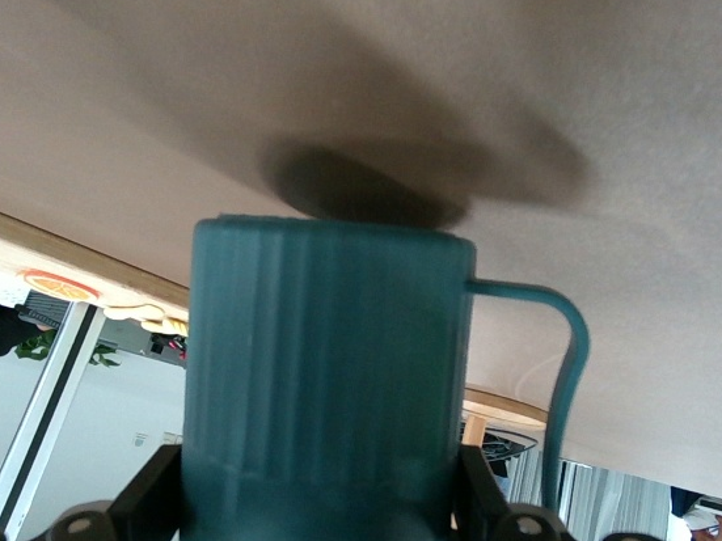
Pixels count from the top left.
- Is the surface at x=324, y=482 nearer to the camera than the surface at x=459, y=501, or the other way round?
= surface at x=324, y=482
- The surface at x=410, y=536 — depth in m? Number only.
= 0.123
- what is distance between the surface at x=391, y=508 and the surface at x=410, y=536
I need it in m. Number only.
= 0.010
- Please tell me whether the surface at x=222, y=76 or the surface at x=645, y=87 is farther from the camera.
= surface at x=222, y=76
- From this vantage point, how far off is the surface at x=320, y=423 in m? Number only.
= 0.115
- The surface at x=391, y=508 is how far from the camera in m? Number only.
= 0.120
